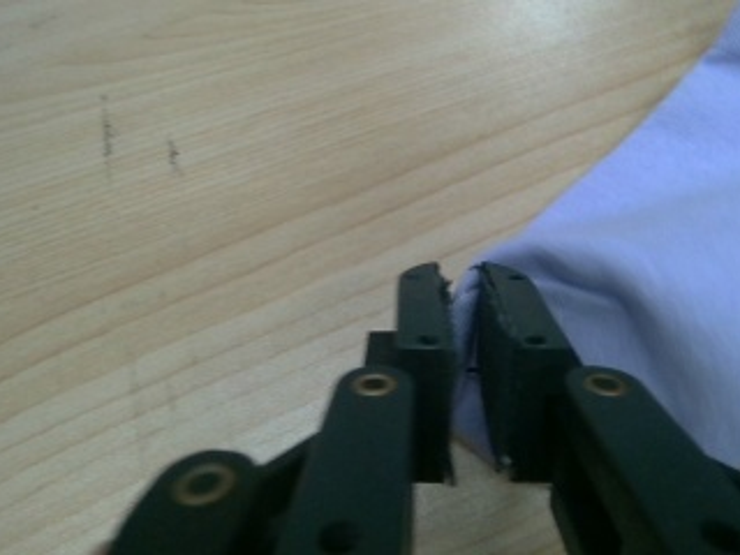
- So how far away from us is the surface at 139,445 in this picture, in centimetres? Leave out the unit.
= 12.4
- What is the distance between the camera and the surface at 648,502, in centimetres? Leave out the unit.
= 4.8
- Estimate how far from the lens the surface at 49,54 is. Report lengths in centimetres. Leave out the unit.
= 19.5
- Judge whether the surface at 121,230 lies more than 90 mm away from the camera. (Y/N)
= Y
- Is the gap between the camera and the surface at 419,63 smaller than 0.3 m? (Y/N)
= Y
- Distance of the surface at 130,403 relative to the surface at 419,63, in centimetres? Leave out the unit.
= 13.3
